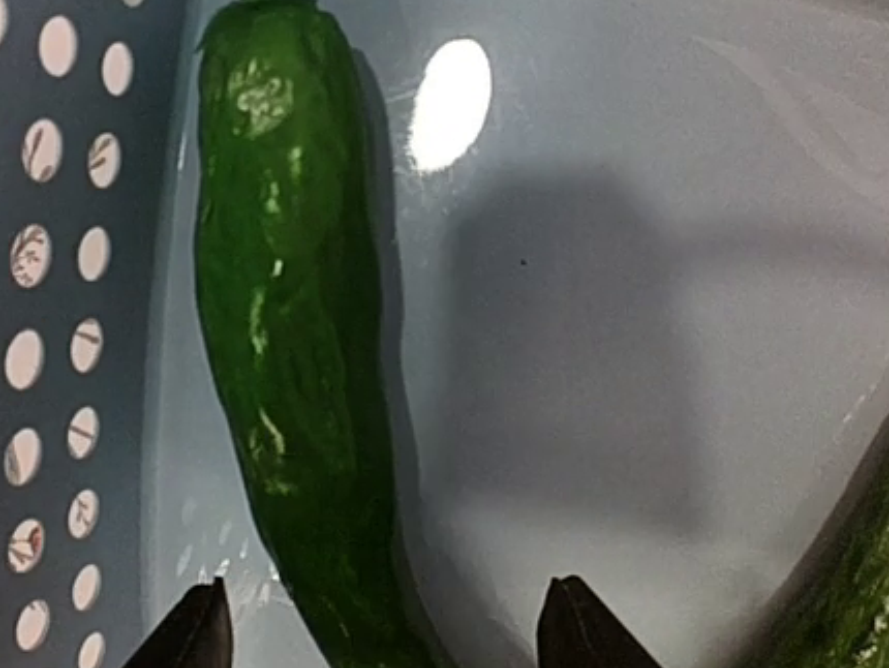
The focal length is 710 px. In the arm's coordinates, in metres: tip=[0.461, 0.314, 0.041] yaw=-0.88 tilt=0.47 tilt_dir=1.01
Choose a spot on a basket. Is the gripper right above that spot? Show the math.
Basket: pixel (695, 48)
Going straight down, the gripper lands at: (399, 567)
Gap right in the image ≈ 0.052 m
Gap up in the image ≈ 0.086 m
Image right, in the arm's axes = (cos(yaw), sin(yaw)) = (cos(-0.88), sin(-0.88)) = (0.637, -0.771)
Image up, in the arm's axes = (-sin(yaw), cos(yaw)) = (0.771, 0.637)
Move = gap right · image right + gap up · image up = 0.052 · (0.637, -0.771) + 0.086 · (0.771, 0.637) = (0.099, 0.015) m
Target = tip + move = (0.461, 0.314) + (0.099, 0.015) = (0.560, 0.329) m
Distance to move = √(0.099² + 0.015²) = 0.100 m
Lined up (within 0.02 m)? 0.100 ≥ 0.02, so no
